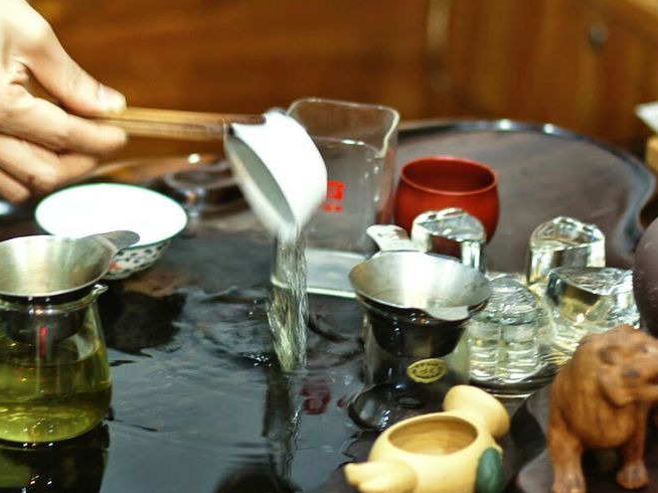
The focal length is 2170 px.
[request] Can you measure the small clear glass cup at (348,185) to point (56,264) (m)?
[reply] 0.25
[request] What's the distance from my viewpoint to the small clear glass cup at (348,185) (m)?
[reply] 1.49
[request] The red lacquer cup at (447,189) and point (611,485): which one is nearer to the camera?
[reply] point (611,485)
